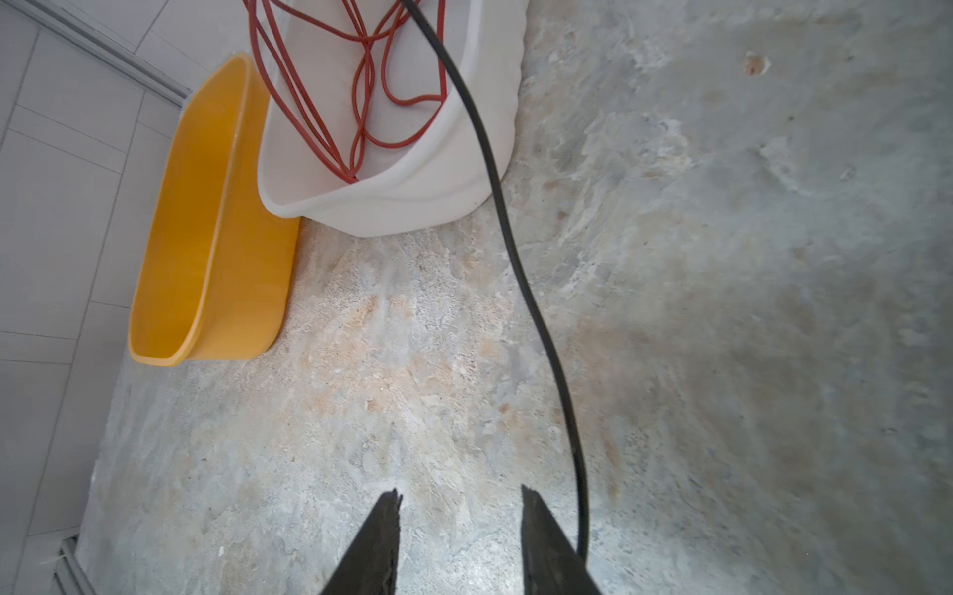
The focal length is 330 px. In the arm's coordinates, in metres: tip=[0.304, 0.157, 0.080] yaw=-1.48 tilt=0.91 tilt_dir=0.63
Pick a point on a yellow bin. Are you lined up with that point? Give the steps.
Yellow bin: at (220, 251)
Spot straight below the gripper: (539, 478)
Offset right in the picture ≈ -0.195 m
Offset up in the picture ≈ 0.131 m
Picture right, in the arm's axes = (cos(yaw), sin(yaw)) = (cos(-1.48), sin(-1.48)) = (0.091, -0.996)
Picture up, in the arm's axes = (-sin(yaw), cos(yaw)) = (0.996, 0.091)
Move = offset right × picture right + offset up × picture up = -0.195 × (0.091, -0.996) + 0.131 × (0.996, 0.091) = (0.113, 0.206) m
Goal = tip + move = (0.304, 0.157) + (0.113, 0.206) = (0.417, 0.363) m
Distance to move = √(0.113² + 0.206²) = 0.235 m
Lined up (within 0.02 m)? 0.235 ≥ 0.02, so no
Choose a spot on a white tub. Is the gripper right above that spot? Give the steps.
White tub: at (422, 184)
Spot straight below the gripper: (539, 478)
Offset right in the picture ≈ -0.026 m
Offset up in the picture ≈ 0.119 m
Picture right, in the arm's axes = (cos(yaw), sin(yaw)) = (cos(-1.48), sin(-1.48)) = (0.091, -0.996)
Picture up, in the arm's axes = (-sin(yaw), cos(yaw)) = (0.996, 0.091)
Move = offset right × picture right + offset up × picture up = -0.026 × (0.091, -0.996) + 0.119 × (0.996, 0.091) = (0.116, 0.037) m
Goal = tip + move = (0.304, 0.157) + (0.116, 0.037) = (0.420, 0.194) m
Distance to move = √(0.116² + 0.037²) = 0.122 m
Lined up (within 0.02 m)? 0.122 ≥ 0.02, so no
